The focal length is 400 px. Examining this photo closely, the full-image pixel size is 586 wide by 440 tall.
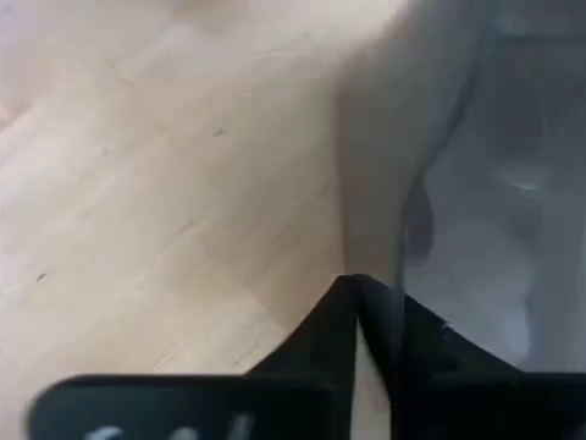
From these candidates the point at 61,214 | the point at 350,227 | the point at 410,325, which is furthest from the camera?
the point at 350,227

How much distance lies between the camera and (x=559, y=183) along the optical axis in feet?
0.421

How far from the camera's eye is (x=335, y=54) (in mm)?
105

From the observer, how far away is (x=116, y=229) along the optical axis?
0.335 feet

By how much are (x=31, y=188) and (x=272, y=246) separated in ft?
0.194

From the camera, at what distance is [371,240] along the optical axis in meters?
0.121

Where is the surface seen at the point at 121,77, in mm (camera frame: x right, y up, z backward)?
(-39, 33, -94)

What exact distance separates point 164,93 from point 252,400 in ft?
0.268

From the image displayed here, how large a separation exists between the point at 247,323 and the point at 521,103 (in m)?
0.109

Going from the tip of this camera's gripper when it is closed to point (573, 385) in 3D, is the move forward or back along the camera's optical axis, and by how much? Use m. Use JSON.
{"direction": "back", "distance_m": 0.075}

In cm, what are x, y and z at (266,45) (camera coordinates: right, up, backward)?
(-0.6, 4.4, -10.0)

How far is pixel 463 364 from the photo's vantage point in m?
0.058

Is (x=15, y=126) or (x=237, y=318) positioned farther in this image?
(x=237, y=318)

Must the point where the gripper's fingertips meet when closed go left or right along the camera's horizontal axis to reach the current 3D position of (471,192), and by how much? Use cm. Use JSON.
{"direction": "right", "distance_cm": 3.8}

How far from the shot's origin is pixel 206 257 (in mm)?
110

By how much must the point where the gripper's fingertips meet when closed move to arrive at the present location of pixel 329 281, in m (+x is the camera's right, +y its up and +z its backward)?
(-0.009, 0.000, -0.014)

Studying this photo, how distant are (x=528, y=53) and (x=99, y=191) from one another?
12.7 centimetres

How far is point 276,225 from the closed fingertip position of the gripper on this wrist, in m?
0.031

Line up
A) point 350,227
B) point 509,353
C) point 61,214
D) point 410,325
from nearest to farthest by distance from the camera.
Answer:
point 410,325
point 61,214
point 350,227
point 509,353

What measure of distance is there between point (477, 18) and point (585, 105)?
49 millimetres

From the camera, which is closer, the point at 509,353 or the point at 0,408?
the point at 0,408

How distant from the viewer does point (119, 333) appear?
0.357 feet

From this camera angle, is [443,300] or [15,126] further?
[443,300]

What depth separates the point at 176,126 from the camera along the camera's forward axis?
100mm

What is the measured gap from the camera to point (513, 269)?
5.23 inches

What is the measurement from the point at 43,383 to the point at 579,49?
183mm

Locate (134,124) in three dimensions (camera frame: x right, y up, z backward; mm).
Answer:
(-37, 23, -97)
